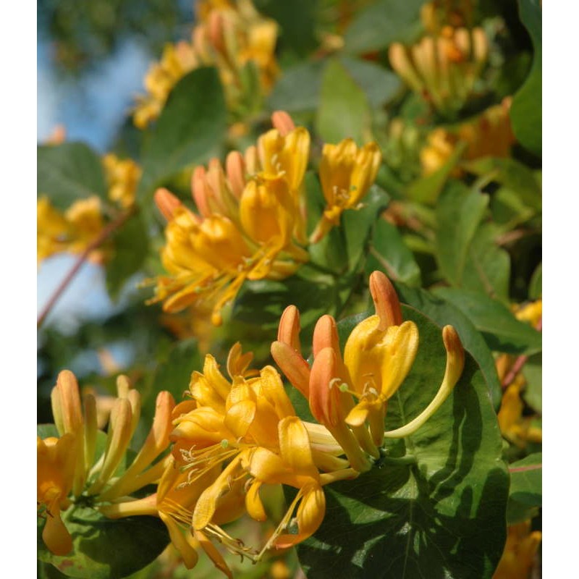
Find the distance between the shaded leaf located at (184, 130) and the camera. (in cm)
~42 centimeters
how far is it the vine stem located at (82, 259) to the shaded leaf located at (184, 130)
(in cm)
~6 centimeters
